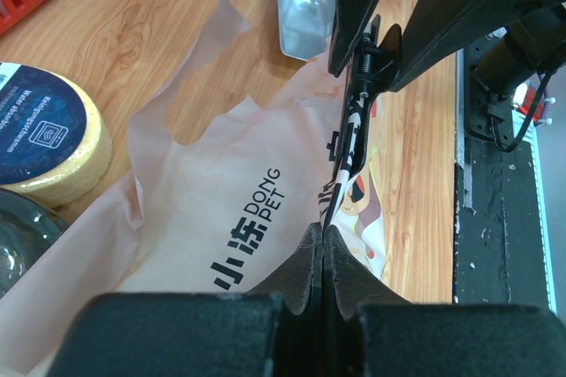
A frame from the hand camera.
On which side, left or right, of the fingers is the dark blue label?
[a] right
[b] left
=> [b] left
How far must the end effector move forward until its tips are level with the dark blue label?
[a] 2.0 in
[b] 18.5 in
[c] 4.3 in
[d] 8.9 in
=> [c] 4.3 in
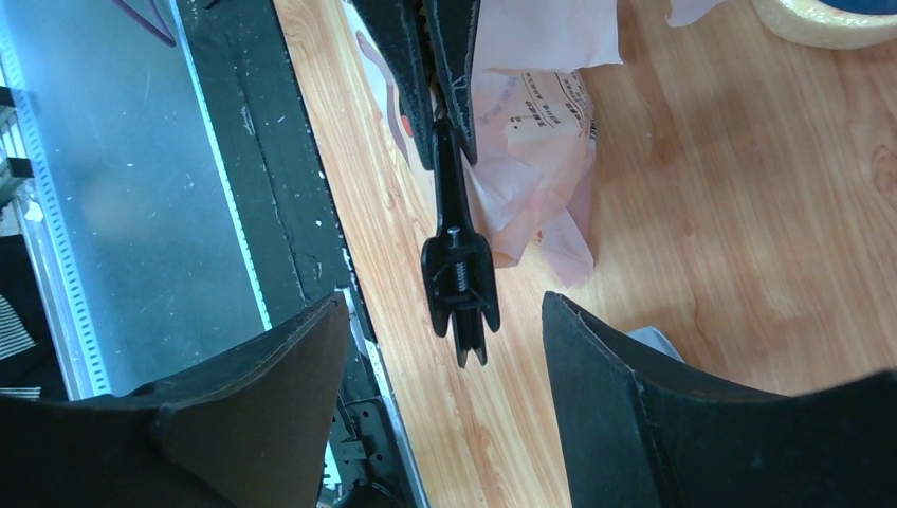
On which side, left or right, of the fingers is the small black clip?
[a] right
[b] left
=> [a] right
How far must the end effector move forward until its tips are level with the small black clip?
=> 0.5 in
